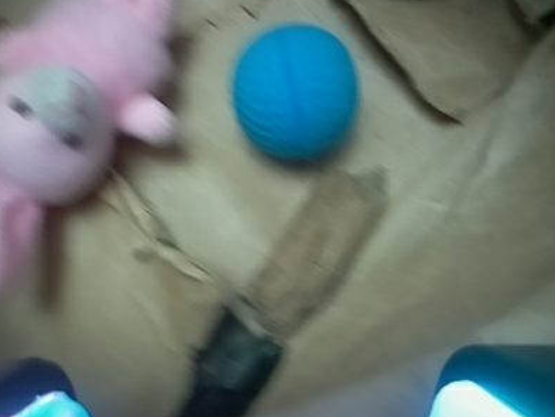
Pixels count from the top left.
In this image, is the blue ball narrower than 2 centimeters? (yes/no) no
